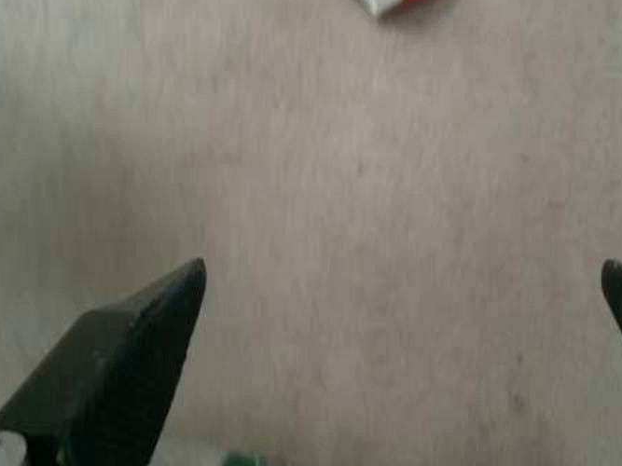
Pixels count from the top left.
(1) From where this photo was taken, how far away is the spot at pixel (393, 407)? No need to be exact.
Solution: About 26 centimeters.
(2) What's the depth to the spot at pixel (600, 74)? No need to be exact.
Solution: About 32 centimeters.
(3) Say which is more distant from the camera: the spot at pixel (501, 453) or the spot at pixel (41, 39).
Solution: The spot at pixel (41, 39).
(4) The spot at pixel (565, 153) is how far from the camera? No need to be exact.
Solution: About 30 centimeters.
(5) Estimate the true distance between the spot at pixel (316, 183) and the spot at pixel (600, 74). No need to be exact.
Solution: About 23 centimeters.
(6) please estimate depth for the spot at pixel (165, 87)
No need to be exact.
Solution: About 31 centimeters.
